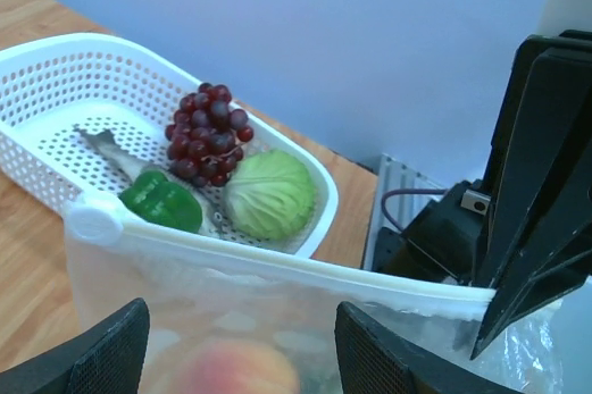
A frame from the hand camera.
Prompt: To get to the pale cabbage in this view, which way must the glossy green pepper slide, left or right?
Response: right

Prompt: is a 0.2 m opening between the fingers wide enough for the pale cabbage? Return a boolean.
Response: true

